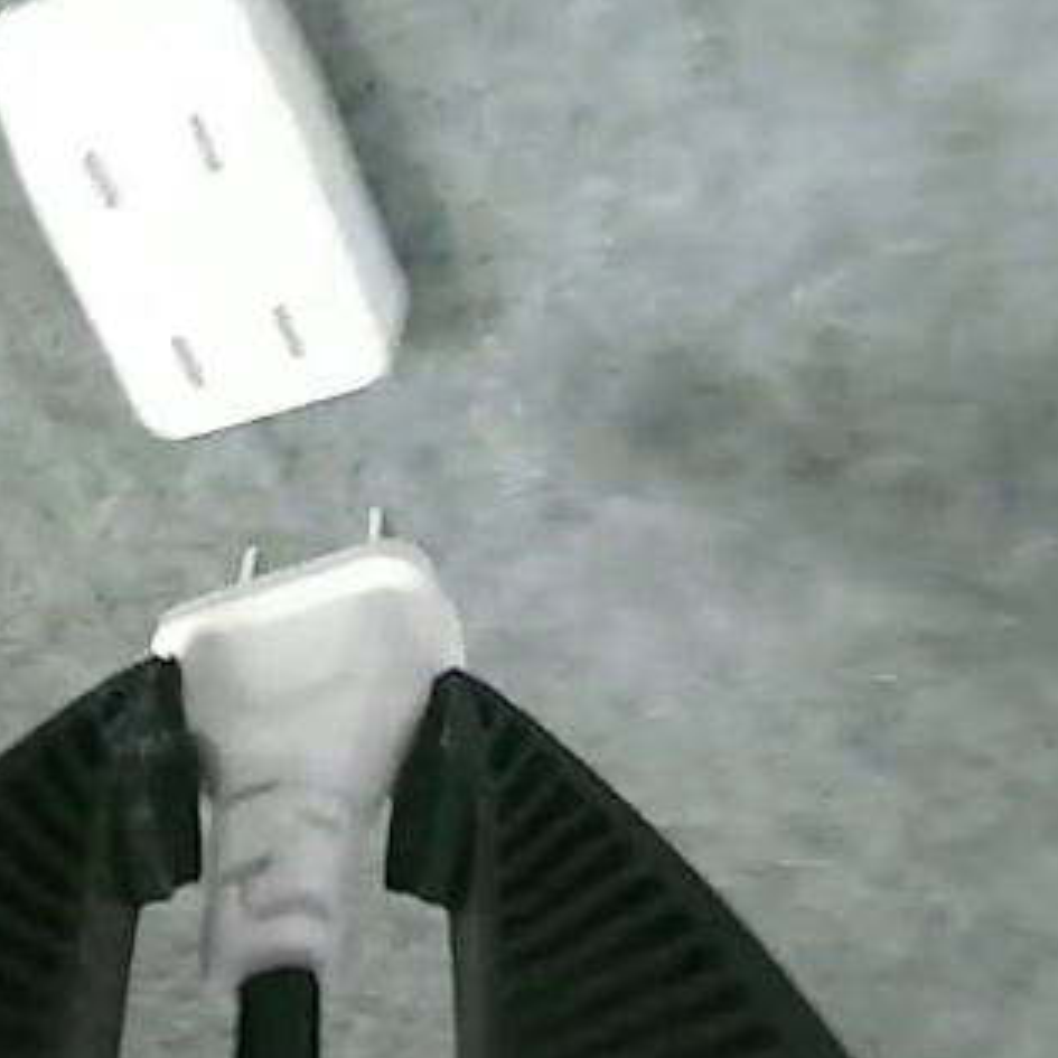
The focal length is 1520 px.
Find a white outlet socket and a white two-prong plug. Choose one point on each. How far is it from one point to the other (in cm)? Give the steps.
White outlet socket: at (189, 179), depth ≈ 15.8 cm
White two-prong plug: at (300, 643), depth ≈ 13.1 cm
Gap in the image plane ≈ 4.6 cm
Depth gap = 15.8 − 13.1 = 2.7 cm
Straight-line distance = √(gap in the image plane² + depth gap²) = √(4.6² + 2.7²) = 5.3 cm
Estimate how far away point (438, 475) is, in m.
0.20
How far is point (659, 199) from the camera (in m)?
0.18
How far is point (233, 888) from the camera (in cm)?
12.0
